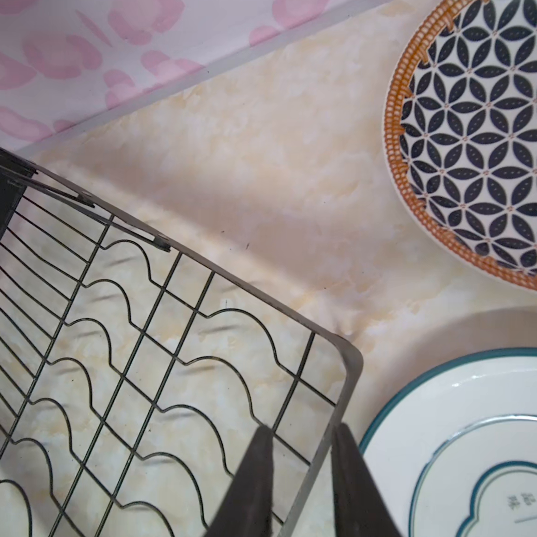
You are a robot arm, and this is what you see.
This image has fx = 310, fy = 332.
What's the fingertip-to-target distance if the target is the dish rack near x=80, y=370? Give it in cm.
27.5 cm
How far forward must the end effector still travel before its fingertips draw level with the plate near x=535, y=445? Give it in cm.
4.7 cm
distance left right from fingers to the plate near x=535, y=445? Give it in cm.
right 12.5 cm
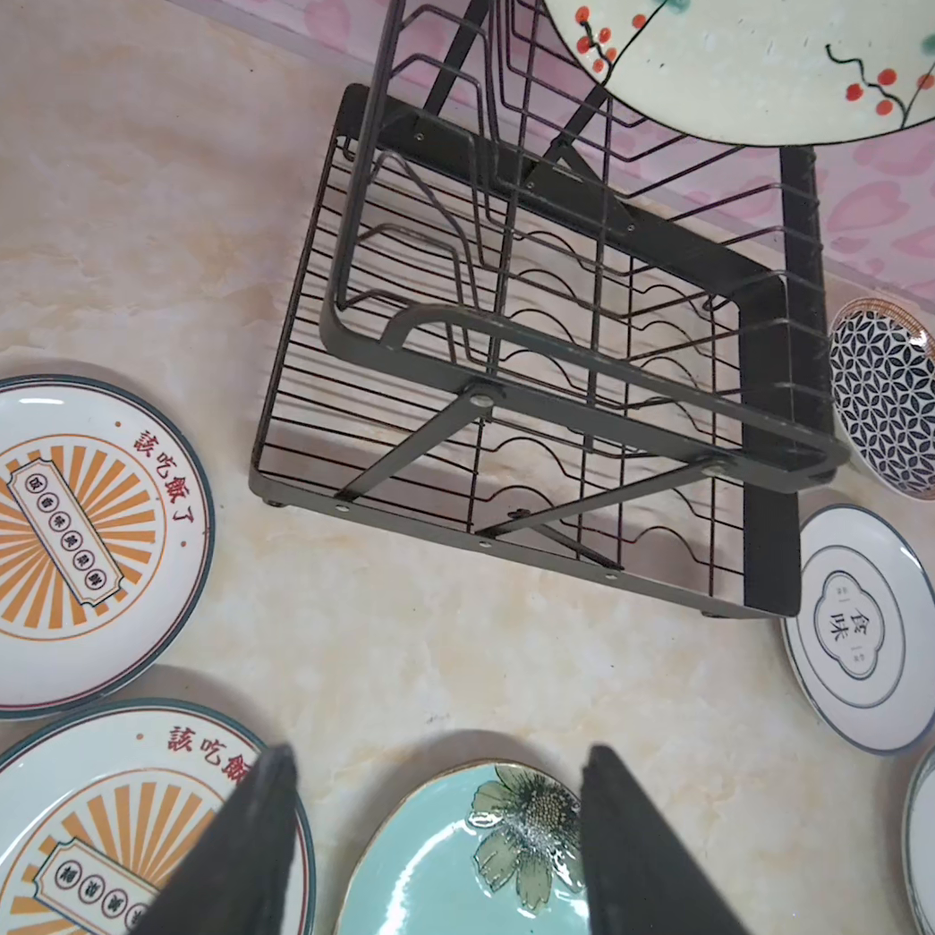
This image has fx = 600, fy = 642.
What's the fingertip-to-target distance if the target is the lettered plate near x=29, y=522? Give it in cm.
34.5 cm
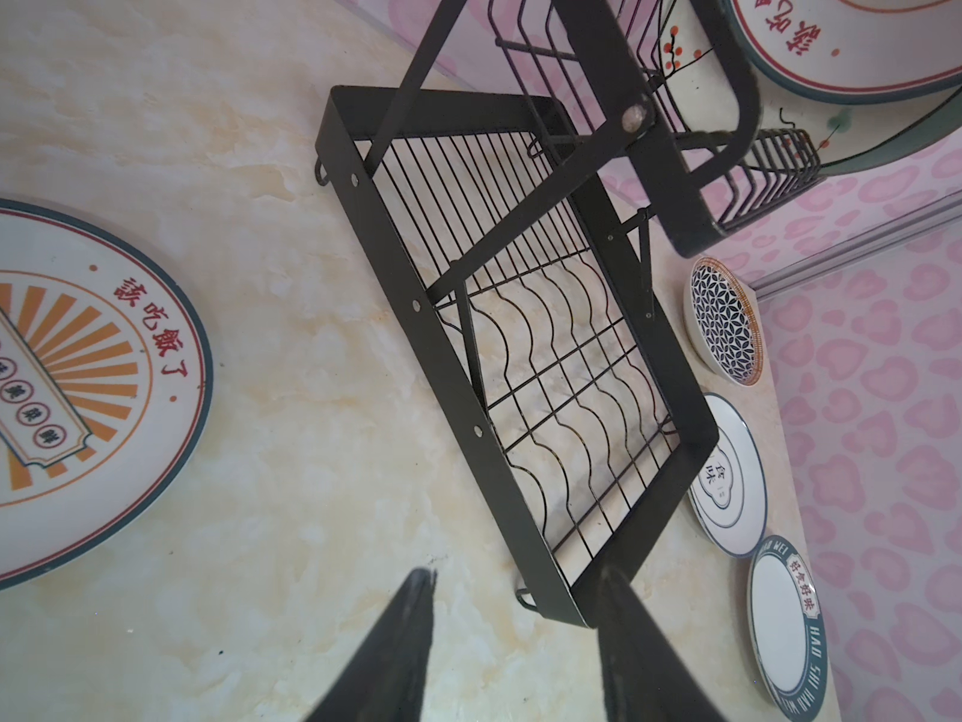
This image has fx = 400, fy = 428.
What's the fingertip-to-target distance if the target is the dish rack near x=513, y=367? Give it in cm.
30.3 cm
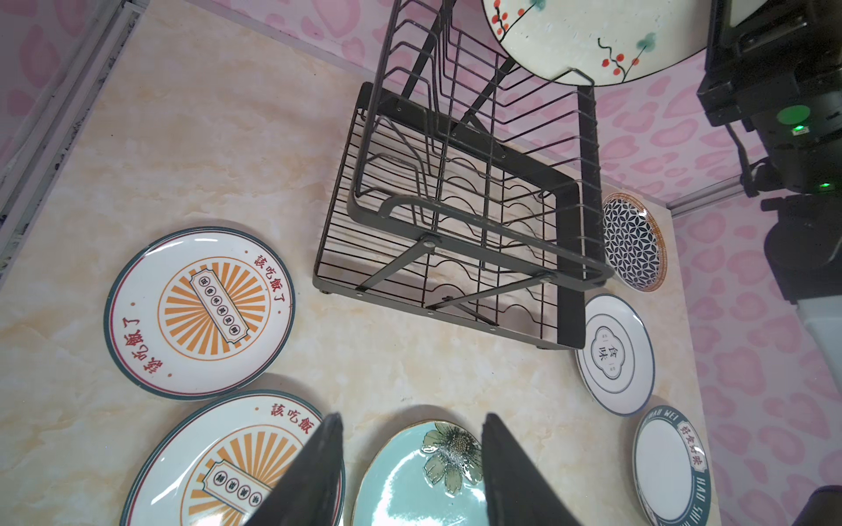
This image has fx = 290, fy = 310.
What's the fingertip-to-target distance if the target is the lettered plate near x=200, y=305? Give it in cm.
34.0 cm
